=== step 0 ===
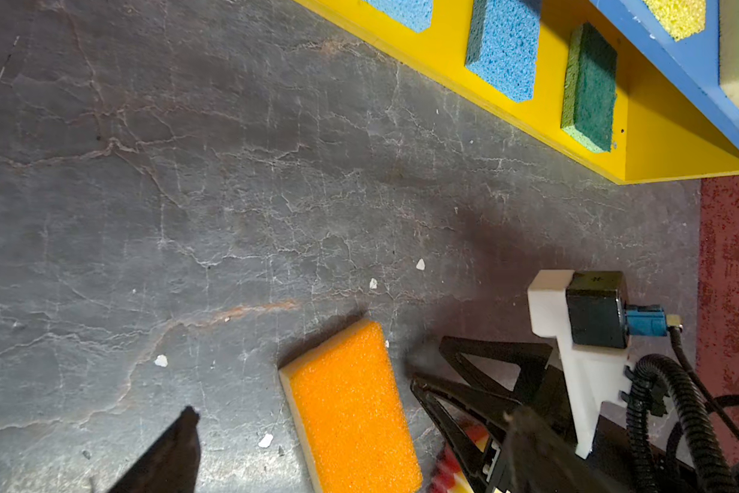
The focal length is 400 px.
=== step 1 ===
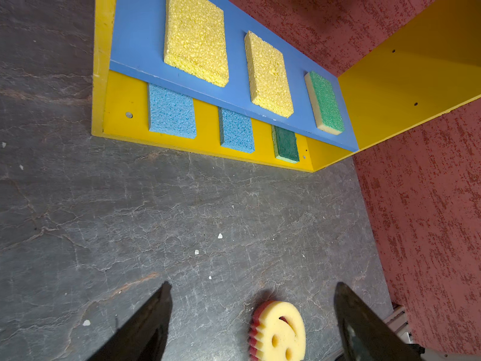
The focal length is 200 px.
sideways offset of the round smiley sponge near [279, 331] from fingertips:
4 cm right
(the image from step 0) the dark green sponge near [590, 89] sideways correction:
25 cm right
